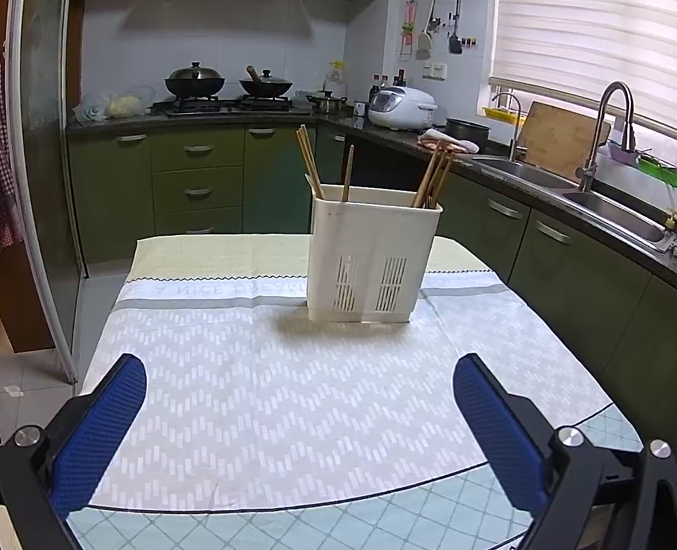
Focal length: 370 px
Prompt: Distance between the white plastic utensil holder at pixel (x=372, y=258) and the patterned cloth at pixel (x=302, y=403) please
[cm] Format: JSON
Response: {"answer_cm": 17.7}

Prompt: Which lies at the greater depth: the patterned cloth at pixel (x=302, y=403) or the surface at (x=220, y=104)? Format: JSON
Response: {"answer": "surface at (x=220, y=104)"}

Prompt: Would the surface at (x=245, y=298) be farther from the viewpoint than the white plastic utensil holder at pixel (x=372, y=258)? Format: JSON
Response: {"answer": true}

